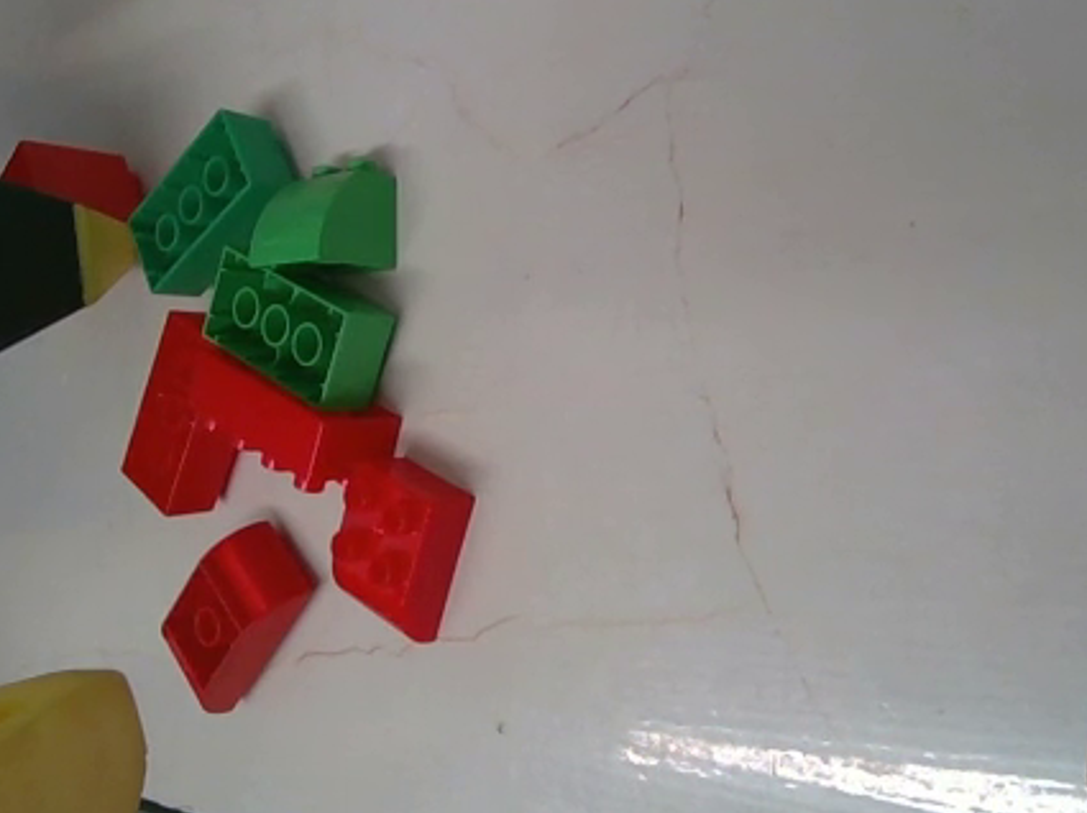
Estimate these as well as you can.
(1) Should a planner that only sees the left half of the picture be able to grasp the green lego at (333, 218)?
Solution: yes
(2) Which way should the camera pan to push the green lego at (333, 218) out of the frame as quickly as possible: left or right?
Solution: right
